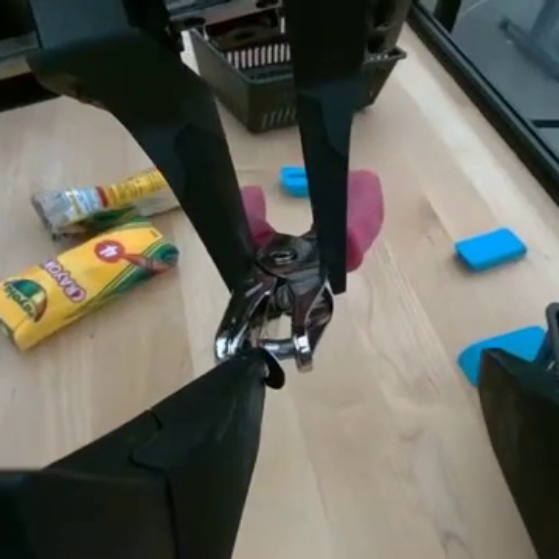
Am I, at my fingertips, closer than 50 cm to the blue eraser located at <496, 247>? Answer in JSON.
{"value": true}
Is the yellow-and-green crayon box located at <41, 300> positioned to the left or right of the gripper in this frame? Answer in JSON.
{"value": "left"}
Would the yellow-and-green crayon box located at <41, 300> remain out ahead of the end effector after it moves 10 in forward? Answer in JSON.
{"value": false}
